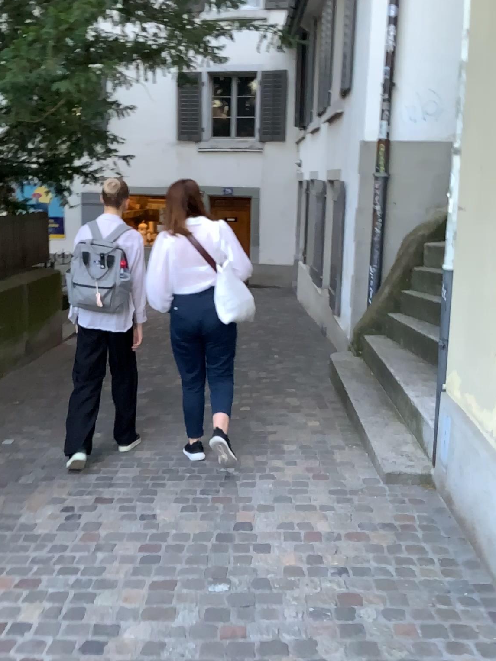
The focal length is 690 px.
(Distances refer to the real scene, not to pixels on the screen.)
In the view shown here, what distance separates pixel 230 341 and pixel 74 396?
0.99 metres

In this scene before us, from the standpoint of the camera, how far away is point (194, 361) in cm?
403

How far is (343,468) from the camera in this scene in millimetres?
3978

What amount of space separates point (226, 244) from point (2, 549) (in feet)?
6.30

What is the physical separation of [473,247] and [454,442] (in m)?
0.90

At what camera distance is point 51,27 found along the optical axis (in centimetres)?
371

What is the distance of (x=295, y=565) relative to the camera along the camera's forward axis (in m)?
2.90

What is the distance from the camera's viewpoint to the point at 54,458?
425 centimetres

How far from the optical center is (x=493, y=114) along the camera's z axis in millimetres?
2934

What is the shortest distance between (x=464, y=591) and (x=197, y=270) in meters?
2.09

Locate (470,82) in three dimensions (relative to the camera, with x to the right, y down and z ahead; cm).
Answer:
(94, -105, 292)

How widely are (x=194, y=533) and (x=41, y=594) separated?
75 centimetres

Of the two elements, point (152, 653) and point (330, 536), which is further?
point (330, 536)

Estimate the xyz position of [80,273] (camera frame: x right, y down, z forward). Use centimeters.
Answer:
(-96, -33, 393)

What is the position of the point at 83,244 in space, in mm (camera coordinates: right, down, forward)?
(-944, -496, 3930)

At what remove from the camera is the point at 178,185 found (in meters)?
3.90

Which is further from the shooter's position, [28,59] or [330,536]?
[28,59]

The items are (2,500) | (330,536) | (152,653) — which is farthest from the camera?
(2,500)

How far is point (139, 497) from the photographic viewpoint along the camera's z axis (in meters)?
3.63

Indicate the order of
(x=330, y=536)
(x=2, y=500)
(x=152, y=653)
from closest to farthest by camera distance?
(x=152, y=653) < (x=330, y=536) < (x=2, y=500)

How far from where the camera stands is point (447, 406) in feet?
10.7

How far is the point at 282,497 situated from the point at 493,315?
1.40 m

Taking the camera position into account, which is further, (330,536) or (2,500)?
(2,500)
